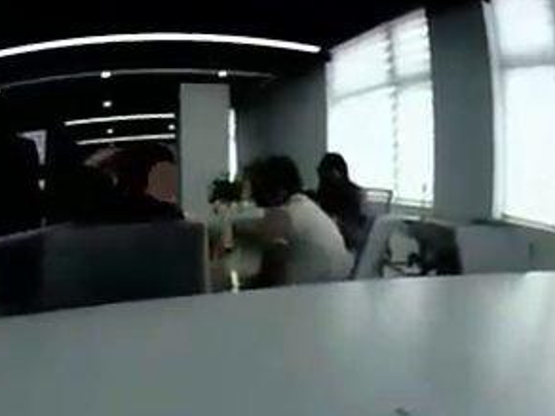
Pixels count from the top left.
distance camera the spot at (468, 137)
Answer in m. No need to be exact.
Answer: 2.97 m
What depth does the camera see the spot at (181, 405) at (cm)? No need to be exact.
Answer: 42 cm
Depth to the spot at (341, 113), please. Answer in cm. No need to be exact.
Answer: 477 cm
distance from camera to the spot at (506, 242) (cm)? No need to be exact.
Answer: 155 cm
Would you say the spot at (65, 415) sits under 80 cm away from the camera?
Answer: yes
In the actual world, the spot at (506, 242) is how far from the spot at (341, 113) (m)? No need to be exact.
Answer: 3.47 m
